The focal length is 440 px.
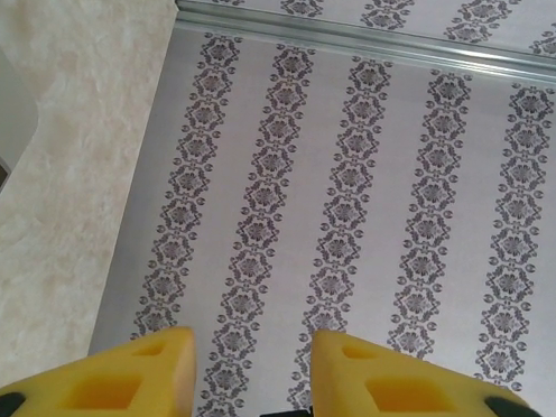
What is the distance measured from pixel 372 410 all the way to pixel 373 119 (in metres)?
0.730

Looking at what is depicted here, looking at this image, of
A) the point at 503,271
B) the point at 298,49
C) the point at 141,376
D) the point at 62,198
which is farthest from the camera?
the point at 298,49

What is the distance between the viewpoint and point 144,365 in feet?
0.239

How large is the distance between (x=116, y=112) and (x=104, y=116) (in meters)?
0.030

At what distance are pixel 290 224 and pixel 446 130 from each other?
30.5cm

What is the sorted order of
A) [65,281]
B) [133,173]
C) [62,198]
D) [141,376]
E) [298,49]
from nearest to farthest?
[141,376] < [62,198] < [65,281] < [133,173] < [298,49]

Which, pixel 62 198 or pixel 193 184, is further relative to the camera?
pixel 193 184

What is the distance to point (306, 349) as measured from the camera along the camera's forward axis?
707 millimetres

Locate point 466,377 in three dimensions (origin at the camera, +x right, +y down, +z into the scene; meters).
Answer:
(0.030, 0.027, 0.073)

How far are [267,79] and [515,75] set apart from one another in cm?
41.5

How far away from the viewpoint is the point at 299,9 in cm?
72.8

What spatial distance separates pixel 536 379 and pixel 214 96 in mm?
679

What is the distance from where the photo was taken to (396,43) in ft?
2.463

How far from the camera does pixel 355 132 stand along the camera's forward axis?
75.2 centimetres

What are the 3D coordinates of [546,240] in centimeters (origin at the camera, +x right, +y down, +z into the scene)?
(42.4, 5.0, 72.4)

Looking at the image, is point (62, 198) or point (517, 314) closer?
point (62, 198)

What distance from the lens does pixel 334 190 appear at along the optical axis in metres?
0.740

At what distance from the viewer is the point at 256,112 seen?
759 mm

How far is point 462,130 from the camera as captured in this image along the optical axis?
749mm

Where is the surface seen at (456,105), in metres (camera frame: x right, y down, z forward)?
(0.301, -0.174, 0.754)

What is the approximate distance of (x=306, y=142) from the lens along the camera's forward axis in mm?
751

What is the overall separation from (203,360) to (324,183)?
0.347 meters
